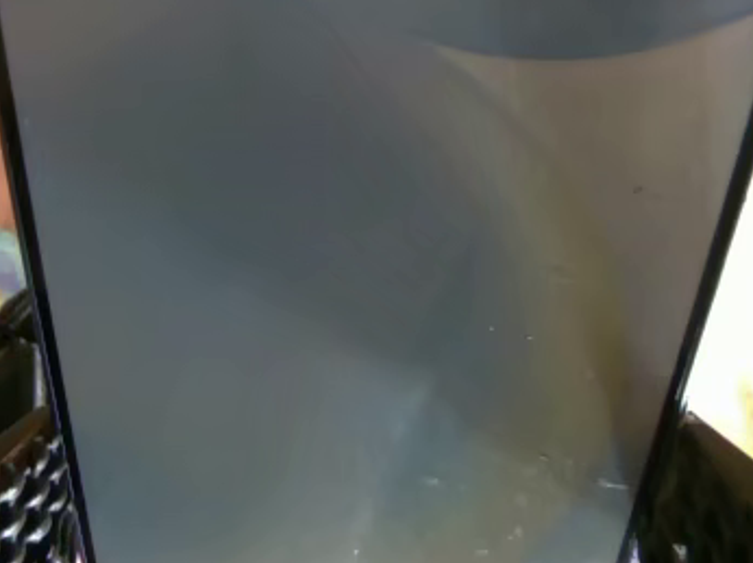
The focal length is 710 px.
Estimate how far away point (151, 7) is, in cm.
6.4
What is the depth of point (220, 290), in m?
0.076
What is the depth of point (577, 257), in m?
0.072
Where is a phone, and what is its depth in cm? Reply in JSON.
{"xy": [388, 31], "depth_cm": 6.4}
